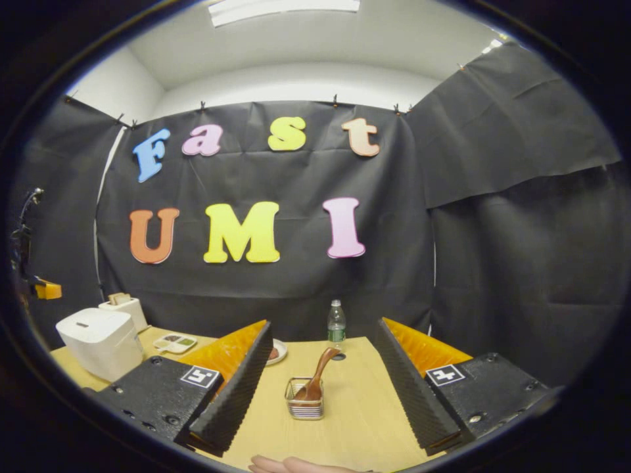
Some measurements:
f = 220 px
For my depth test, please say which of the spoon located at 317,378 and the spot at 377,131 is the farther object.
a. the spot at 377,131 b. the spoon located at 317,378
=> a. the spot at 377,131
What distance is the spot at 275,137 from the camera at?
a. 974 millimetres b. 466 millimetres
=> a. 974 millimetres
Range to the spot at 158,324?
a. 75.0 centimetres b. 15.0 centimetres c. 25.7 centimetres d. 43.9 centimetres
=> a. 75.0 centimetres
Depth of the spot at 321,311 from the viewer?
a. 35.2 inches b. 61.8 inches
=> a. 35.2 inches
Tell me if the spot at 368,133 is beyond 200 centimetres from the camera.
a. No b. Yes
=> a. No
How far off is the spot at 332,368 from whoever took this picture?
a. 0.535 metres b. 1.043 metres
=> a. 0.535 metres
